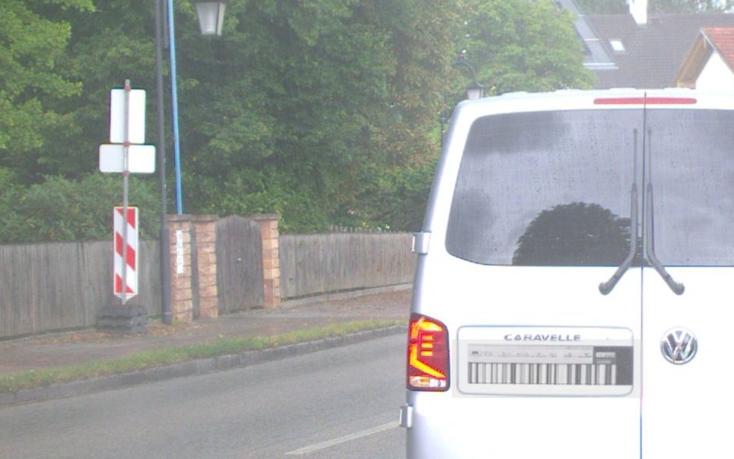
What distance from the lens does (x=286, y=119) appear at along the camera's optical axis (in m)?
40.5

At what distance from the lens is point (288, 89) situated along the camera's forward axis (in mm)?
41738

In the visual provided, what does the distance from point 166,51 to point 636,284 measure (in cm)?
2944

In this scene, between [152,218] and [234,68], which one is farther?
[234,68]

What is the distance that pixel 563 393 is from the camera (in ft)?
31.5

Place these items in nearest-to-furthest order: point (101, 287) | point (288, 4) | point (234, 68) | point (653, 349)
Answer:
1. point (653, 349)
2. point (101, 287)
3. point (288, 4)
4. point (234, 68)

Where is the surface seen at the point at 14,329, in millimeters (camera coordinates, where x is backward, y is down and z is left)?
(-28068, 1037, 3668)

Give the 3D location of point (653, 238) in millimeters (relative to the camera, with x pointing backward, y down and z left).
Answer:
(-9516, 30, -1023)

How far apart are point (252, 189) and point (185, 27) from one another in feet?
8.90

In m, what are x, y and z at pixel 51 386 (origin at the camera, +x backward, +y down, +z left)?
(-21.22, 1.23, 2.48)

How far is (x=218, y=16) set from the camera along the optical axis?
3857 cm

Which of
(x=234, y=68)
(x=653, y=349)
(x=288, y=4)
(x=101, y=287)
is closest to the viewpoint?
(x=653, y=349)

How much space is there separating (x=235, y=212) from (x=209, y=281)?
4331 millimetres

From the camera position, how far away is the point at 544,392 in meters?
9.65

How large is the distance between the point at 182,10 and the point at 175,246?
19.8ft

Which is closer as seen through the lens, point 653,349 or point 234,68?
point 653,349

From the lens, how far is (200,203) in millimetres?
40677

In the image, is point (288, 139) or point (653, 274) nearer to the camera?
point (653, 274)

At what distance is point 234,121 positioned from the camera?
130 ft

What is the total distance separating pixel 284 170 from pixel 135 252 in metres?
9.53

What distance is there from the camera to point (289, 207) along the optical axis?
41656 millimetres

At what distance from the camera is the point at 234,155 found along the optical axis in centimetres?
3937

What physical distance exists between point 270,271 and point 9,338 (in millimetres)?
11811
